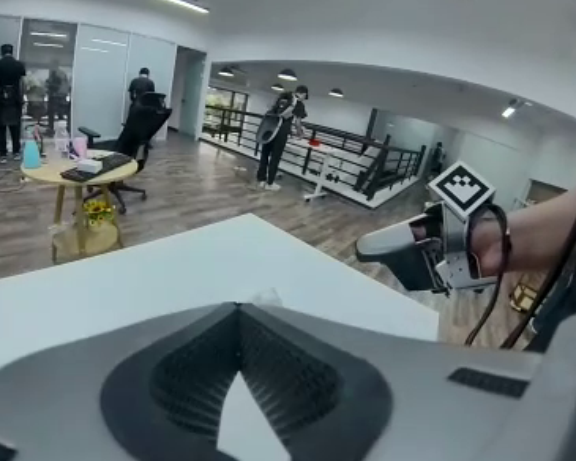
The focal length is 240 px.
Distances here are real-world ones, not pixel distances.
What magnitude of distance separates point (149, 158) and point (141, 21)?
3.094 meters

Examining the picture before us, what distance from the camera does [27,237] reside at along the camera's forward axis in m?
1.145

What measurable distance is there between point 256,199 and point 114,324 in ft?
9.049

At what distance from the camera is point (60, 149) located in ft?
2.223

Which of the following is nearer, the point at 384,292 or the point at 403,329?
the point at 403,329

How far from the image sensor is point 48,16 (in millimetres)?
1740

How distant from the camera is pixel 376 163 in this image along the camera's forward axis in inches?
151.41

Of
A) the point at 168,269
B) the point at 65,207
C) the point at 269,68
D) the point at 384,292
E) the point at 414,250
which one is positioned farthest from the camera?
the point at 269,68

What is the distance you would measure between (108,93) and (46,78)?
1.289 metres

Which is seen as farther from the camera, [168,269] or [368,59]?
[368,59]

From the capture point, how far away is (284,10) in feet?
10.714

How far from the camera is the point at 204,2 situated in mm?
3657

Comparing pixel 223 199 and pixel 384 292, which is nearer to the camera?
pixel 384 292

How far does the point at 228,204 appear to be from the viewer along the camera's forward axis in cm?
265.7

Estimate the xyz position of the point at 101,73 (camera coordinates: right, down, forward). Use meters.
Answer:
(-3.586, -3.022, 3.126)

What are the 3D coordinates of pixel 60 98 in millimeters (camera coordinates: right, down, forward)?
(-4219, -2365, 2773)

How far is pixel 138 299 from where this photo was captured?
1.197 feet

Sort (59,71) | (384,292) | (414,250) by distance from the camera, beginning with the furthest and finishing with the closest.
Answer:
(59,71) → (384,292) → (414,250)

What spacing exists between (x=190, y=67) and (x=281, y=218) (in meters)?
4.904

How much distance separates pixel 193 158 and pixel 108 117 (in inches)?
88.19

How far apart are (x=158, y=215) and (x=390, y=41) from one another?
389.8 cm

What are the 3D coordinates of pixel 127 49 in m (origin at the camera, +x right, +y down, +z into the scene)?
(-3.136, -3.595, 3.220)

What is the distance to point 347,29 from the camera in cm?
299.1
